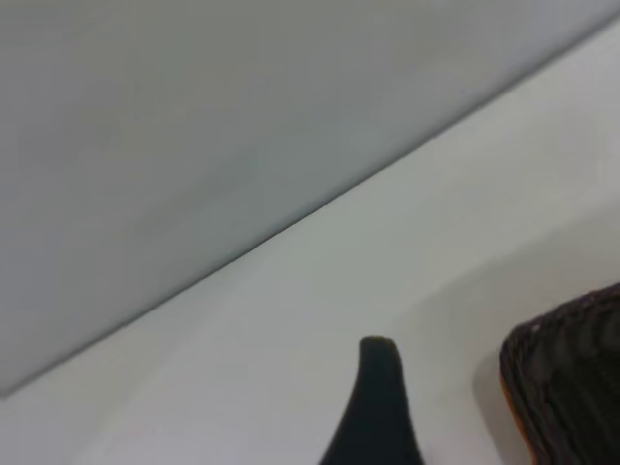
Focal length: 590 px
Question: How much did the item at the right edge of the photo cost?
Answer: The photo can't show what it cost, so I can't tell.

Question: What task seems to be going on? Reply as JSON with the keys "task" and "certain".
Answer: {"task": "unclear, possibly reaching toward a dark ridged object on a pale surface", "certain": false}

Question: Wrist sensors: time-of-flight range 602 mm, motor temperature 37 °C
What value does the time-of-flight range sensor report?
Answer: 602 mm

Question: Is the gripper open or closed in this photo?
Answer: Can't tell from this view

Question: How far away from the viewer does the black basket at (571, 388) sit? I need it in inches.
Answer: 20.6 inches from the camera.

